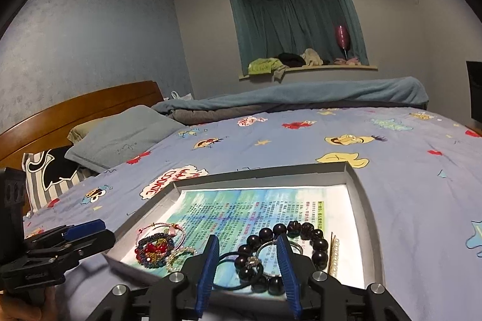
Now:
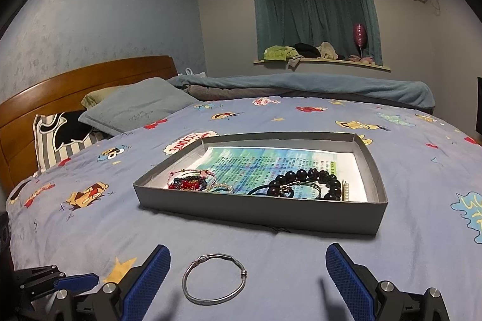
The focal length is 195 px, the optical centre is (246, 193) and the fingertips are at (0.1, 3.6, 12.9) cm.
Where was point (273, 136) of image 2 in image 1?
[251, 175]
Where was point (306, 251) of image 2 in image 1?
out of view
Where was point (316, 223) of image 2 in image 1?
[288, 316]
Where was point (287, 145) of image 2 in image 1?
[267, 183]
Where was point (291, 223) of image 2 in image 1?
[260, 311]
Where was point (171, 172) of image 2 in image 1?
[140, 229]
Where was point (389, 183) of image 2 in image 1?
[392, 226]
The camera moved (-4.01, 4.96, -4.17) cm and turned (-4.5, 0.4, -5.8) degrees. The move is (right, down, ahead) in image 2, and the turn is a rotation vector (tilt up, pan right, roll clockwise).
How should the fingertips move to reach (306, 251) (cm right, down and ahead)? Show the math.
Same point in image 1: out of view, so can't triangulate
Depth ≈ 14.5 cm
Right of the camera ≈ 4.8 cm
Down from the camera ≈ 4.6 cm
Offset = (right, down, depth) - fingertips = (4.8, 4.6, 14.5) - (0.1, 3.6, 12.9) = (4.7, 1.0, 1.6) cm
Would the fingertips close on that exact spot? maybe
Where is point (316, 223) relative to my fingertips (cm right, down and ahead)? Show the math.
Same point in image 1: (288, 316)
Lens distortion: too large to triangulate
Depth ≈ 15.7 cm
Right of the camera ≈ 6.0 cm
Down from the camera ≈ 2.5 cm
Offset = (right, down, depth) - fingertips = (6.0, 2.5, 15.7) - (0.1, 3.6, 12.9) = (5.9, -1.1, 2.8) cm
Would the fingertips close on that exact spot? no
